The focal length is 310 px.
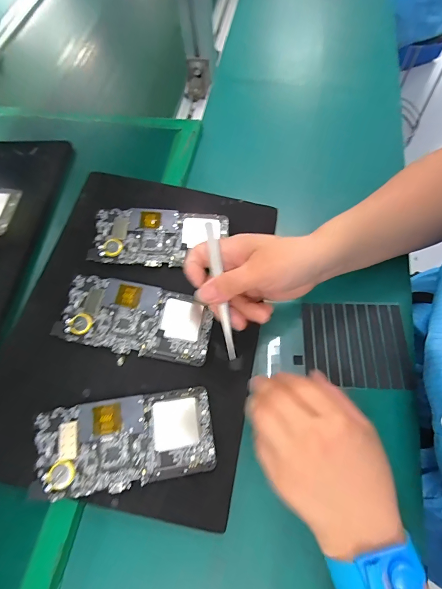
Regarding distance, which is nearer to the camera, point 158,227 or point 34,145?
point 158,227

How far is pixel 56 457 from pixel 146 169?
36.1cm

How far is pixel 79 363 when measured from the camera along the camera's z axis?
1.026 feet

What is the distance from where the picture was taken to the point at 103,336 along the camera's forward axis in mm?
313

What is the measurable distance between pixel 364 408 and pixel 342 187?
0.436m

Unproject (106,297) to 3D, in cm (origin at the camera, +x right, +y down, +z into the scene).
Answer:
(-12.1, 0.3, 32.6)

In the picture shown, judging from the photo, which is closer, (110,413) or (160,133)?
(110,413)

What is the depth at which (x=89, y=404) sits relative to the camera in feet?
0.940

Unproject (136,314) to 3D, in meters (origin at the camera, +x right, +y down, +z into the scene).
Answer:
(-0.089, 0.021, 0.323)

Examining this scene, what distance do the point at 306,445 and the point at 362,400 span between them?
4.93 inches

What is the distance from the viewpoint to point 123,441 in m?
0.278

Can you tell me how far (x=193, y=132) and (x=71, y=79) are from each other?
5.908 ft

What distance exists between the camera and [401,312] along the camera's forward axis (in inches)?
13.65

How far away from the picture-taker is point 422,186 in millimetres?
307

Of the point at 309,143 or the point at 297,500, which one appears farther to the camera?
the point at 309,143

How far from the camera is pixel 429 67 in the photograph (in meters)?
1.454

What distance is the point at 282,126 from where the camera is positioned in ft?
1.789

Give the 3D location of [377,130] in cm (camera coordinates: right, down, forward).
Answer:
(24.7, -25.9, 48.6)

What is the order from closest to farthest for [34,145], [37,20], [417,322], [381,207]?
1. [381,207]
2. [417,322]
3. [34,145]
4. [37,20]

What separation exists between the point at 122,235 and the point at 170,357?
152 mm

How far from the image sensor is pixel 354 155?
53.4cm

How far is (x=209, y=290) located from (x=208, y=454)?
0.151m

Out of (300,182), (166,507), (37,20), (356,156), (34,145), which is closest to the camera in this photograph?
(166,507)
